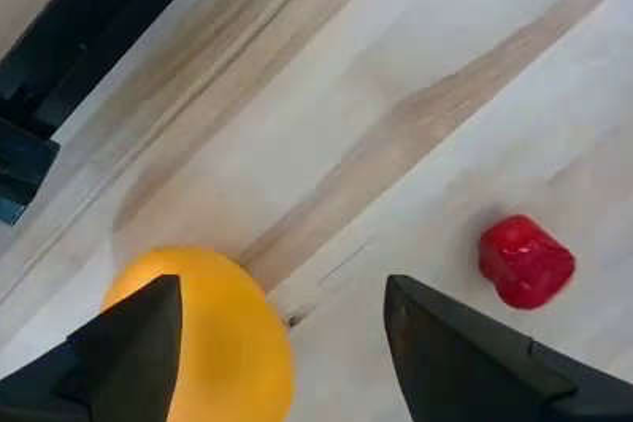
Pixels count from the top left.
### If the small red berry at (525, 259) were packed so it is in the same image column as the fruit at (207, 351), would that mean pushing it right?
no

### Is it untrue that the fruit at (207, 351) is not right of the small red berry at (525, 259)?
no

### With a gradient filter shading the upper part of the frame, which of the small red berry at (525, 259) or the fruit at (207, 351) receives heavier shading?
the small red berry

